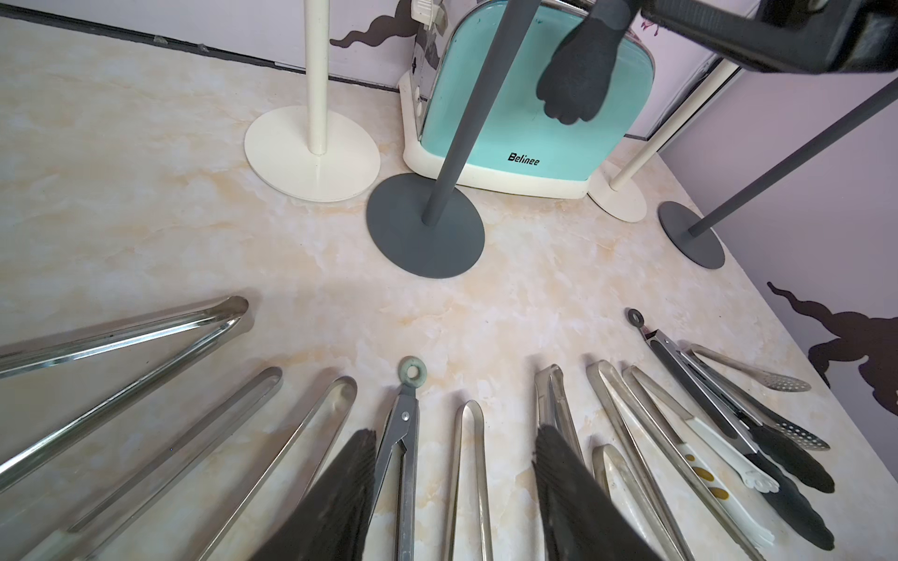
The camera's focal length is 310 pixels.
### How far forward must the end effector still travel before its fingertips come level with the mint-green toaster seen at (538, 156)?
339 mm

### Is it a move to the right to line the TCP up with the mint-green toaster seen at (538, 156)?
Yep

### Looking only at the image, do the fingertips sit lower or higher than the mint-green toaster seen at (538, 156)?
Lower

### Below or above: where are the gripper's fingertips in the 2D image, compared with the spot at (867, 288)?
Below

